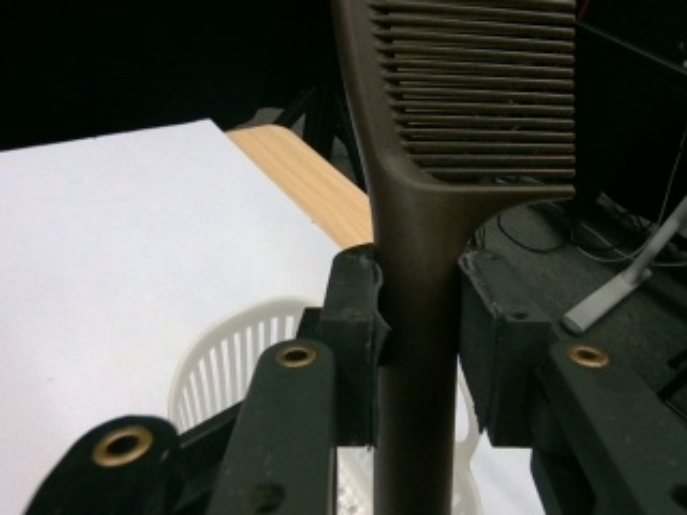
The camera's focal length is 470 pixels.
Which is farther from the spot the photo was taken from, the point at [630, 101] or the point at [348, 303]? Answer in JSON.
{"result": "point at [630, 101]"}

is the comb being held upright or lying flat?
held upright

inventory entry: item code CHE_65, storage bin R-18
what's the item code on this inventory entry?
the item code is CHE_65.

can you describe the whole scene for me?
a black gripper is holding a dark comb by its handle, teeth end up. behind it there's a white slotted basket on a white surface, with a light wood edge showing past it. the background is dark, with cables on a grey floor to the right.

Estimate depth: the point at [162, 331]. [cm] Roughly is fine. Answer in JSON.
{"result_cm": 32}

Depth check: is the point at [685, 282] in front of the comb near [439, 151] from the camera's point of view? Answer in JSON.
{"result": false}

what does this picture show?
a dark brown comb gripped between two black gripper fingers, with a white slotted basket behind it.

